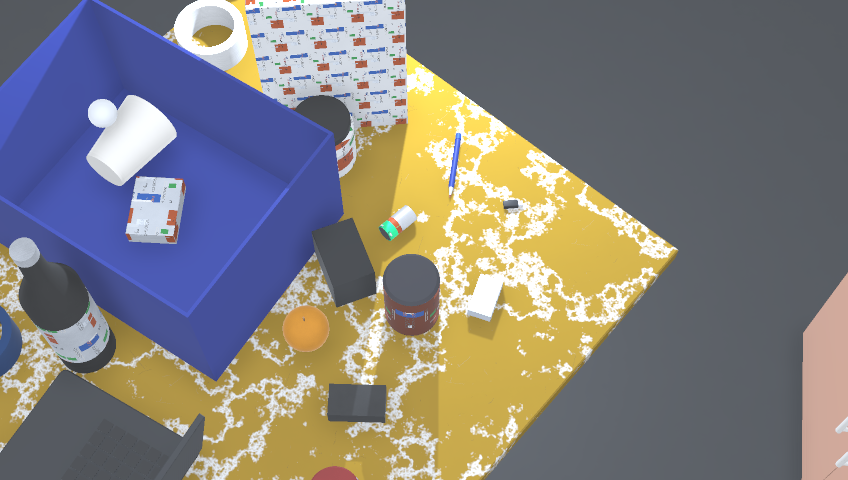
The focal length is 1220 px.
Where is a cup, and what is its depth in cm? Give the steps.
Pixel: (130, 140)
Endpoints: (96, 171), (158, 110)
Span in pixels = sqrt((158 - 96)^2 + (171 - 110)^2) = 87 px
True span ≈ 12.3 cm
Depth = focal length * true span / span in pixels = 1220 * 12.3 / 87 = 172.5 cm
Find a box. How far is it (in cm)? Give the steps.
Pixel: (156, 210)
Endpoints: (150, 242), (161, 178)
Span in pixels = sqrt((161 - 150)^2 + (242 - 178)^2) = 65 px
True span ≈ 9.5 cm
Depth = focal length * true span / span in pixels = 1220 * 9.5 / 65 = 178.3 cm
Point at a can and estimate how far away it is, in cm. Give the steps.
Pixel: (411, 294)
Endpoints: (384, 295), (439, 295)
Span in pixels = 439 - 384 = 55 px
True span ≈ 7.0 cm
Depth = focal length * true span / span in pixels = 1220 * 7.0 / 55 = 155.3 cm
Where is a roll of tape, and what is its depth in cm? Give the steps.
Pixel: (208, 17)
Endpoints: (181, 11), (246, 48)
Span in pixels = sqrt((246 - 181)^2 + (48 - 11)^2) = 75 px
True span ≈ 11.1 cm
Depth = focal length * true span / span in pixels = 1220 * 11.1 / 75 = 180.6 cm
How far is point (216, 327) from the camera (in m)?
1.528
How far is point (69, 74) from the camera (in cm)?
168.8
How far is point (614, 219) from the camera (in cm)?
173.6
